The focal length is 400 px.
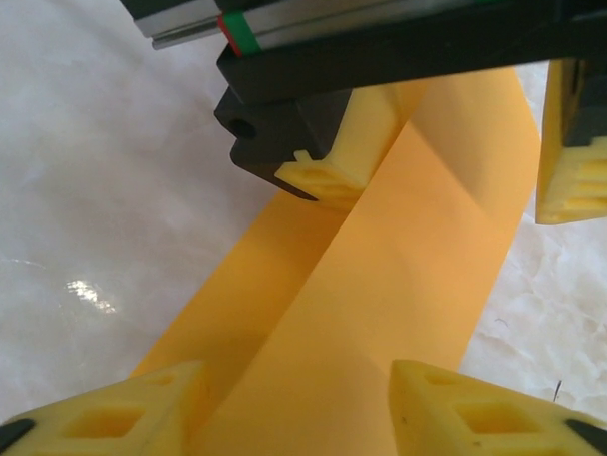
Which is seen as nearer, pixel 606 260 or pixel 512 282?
pixel 512 282

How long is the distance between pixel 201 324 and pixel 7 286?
5.4cm

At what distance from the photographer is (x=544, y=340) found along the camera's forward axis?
0.18 metres

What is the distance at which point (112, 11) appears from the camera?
13.5 centimetres

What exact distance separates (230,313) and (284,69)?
8.3 centimetres

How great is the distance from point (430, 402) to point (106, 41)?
144 millimetres

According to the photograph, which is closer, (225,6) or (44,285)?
(225,6)

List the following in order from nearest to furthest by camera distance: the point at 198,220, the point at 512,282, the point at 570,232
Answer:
the point at 198,220 < the point at 512,282 < the point at 570,232

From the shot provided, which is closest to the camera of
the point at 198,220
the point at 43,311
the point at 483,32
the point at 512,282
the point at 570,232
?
the point at 483,32

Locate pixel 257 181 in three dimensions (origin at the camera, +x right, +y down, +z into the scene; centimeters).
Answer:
(-1.6, -1.7, 14.2)

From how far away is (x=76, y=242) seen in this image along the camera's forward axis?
11.4 centimetres

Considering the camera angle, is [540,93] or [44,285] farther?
[540,93]

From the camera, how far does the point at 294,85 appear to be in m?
0.07

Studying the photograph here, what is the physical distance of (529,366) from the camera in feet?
0.56

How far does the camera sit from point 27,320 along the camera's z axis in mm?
105

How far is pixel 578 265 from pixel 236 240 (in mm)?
178

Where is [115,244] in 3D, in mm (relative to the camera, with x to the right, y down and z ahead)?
(-57, 5, 118)

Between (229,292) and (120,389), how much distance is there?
0.185ft

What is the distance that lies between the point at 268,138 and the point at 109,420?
0.06 metres

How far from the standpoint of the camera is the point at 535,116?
8.53 inches

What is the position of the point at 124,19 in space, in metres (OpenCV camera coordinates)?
(-0.063, -0.073, 0.136)

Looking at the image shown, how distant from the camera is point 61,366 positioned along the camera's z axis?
106 millimetres

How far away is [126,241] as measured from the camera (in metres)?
0.12
